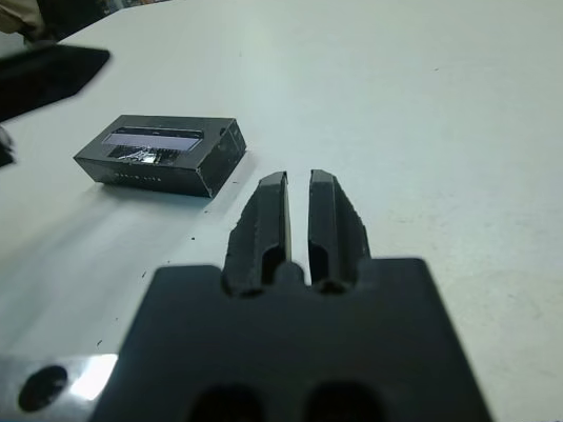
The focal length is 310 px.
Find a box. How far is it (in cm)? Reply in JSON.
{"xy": [166, 154], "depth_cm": 20.8}
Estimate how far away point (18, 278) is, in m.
0.19
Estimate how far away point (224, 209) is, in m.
0.19
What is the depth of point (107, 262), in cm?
18.3
